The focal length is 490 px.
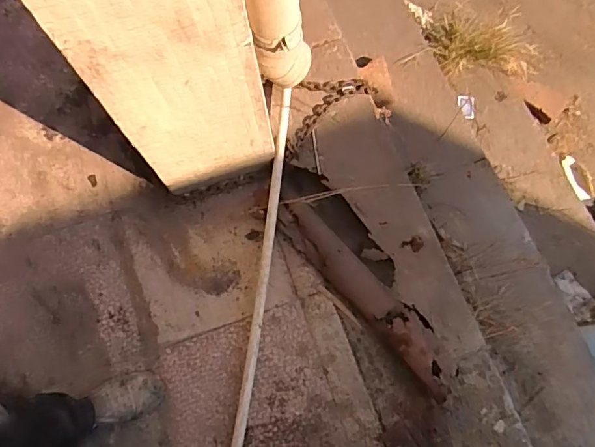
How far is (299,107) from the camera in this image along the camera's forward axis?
1.42 m

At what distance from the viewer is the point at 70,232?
52.48 inches

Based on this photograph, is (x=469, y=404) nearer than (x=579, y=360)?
Yes

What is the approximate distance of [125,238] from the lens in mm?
1317

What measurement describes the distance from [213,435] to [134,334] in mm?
320

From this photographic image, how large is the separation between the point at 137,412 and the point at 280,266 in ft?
1.58

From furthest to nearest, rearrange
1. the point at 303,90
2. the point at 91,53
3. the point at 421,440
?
the point at 303,90
the point at 421,440
the point at 91,53

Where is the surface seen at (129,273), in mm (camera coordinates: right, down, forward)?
(-443, 132, 1288)

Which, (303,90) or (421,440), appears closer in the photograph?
(421,440)

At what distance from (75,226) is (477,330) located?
42.91 inches

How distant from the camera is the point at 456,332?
46.97 inches

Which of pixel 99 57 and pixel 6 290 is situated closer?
pixel 99 57

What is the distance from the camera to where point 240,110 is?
1056 millimetres

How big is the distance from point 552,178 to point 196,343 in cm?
126.5

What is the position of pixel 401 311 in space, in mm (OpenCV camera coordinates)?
(252, 211, 1174)

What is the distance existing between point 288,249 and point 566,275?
2.956ft

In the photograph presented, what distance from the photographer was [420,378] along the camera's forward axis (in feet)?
3.63

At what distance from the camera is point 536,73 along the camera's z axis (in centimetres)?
186.5

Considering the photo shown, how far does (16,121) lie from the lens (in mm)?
1481

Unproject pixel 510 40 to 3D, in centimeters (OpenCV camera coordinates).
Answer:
(73.4, -63.3, 168.5)

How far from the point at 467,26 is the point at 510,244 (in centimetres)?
88.1

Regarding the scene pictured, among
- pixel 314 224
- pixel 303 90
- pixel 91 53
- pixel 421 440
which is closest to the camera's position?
pixel 91 53

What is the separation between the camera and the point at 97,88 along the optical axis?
0.86 metres
